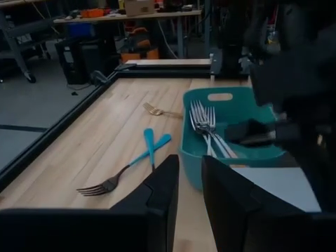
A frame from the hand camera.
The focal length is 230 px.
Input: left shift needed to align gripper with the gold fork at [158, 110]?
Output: yes
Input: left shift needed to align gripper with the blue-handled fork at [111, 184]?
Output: yes
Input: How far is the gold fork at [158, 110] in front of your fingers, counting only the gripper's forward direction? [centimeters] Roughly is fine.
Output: 43 centimeters
